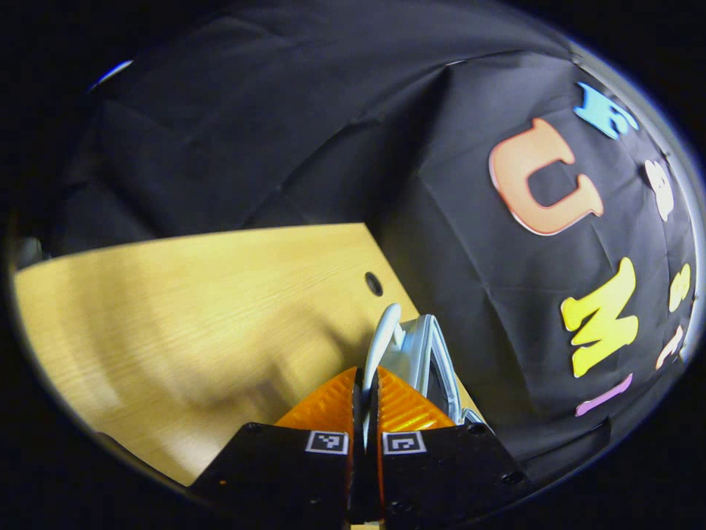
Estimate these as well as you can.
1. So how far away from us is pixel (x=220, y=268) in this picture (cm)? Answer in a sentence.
It's 16.8 cm away.
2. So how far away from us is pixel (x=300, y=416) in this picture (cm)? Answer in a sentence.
It's 8.3 cm away.
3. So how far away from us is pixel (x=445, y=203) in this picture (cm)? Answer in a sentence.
It's 43.5 cm away.
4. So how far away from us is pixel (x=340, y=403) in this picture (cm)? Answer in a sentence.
It's 9.5 cm away.
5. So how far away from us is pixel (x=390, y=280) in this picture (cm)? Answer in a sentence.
It's 47.5 cm away.
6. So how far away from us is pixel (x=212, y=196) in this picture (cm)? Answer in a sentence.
It's 42.8 cm away.
